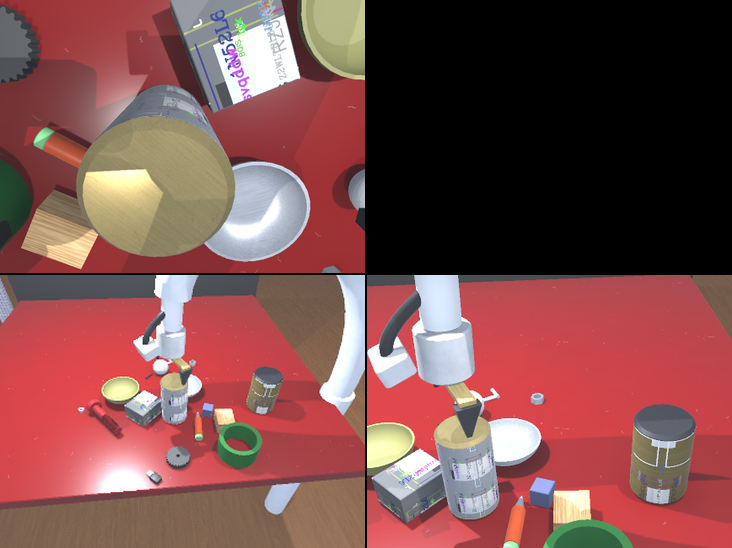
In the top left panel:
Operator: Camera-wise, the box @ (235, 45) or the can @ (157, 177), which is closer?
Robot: The can.
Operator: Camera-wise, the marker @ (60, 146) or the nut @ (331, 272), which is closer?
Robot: The marker.
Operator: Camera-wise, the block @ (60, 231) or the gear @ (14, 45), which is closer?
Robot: The gear.
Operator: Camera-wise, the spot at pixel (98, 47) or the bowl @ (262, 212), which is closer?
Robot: The spot at pixel (98, 47).
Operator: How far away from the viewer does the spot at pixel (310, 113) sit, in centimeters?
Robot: 21.8 cm.
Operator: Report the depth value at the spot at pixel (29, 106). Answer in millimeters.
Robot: 209 mm.
